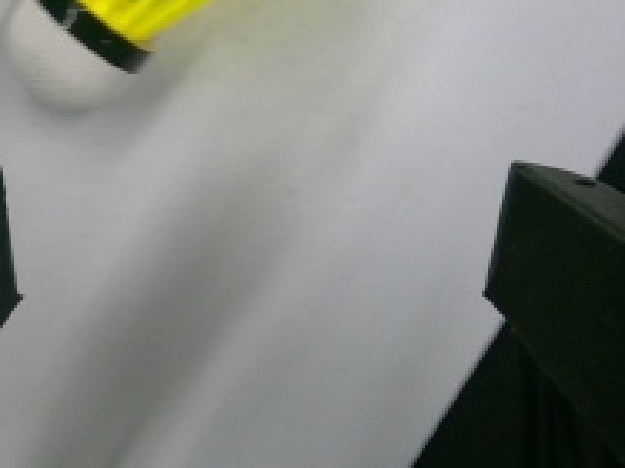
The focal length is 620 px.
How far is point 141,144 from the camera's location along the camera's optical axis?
0.143m

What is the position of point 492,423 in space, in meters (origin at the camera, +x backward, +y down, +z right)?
(-0.256, 0.075, 0.070)

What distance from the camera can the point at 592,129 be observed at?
0.176 meters

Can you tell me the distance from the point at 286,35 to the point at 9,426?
0.117m

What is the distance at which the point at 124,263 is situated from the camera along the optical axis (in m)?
0.147

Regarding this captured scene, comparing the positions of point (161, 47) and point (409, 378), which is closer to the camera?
point (161, 47)

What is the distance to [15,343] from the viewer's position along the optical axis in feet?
0.465

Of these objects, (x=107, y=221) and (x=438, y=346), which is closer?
(x=107, y=221)

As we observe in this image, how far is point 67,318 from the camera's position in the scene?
0.144 metres

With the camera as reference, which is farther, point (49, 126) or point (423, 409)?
point (423, 409)

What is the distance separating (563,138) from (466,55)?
0.116 ft

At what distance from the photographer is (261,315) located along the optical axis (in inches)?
6.23

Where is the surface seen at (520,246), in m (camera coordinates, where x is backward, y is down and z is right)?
(-0.098, 0.002, 0.031)

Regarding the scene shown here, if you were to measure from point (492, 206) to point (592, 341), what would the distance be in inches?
3.52

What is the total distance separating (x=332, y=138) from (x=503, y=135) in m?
0.046

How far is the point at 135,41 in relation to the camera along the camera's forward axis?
0.402 ft

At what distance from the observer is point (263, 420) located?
0.163 metres

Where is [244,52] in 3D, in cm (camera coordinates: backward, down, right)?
(-14.7, -4.3, -1.7)

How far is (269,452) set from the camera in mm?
165

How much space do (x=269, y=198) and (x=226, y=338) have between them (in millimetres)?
37

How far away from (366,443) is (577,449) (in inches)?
5.14
